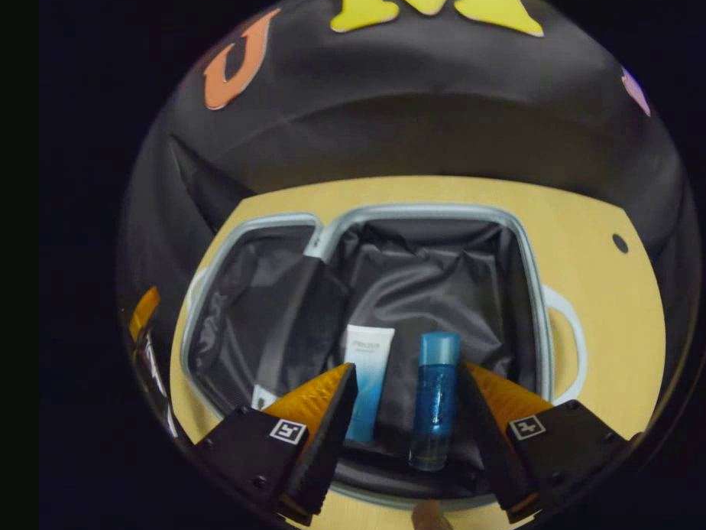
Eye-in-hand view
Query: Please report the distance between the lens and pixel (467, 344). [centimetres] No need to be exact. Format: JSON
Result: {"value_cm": 21}
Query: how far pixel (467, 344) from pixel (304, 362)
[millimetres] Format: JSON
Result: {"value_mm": 158}
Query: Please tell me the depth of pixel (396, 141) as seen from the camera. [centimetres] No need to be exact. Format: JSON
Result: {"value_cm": 45}
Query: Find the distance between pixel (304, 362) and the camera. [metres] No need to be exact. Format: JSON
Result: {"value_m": 0.21}
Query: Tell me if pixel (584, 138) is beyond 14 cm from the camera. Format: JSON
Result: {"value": true}
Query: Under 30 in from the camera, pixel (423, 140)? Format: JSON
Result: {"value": true}
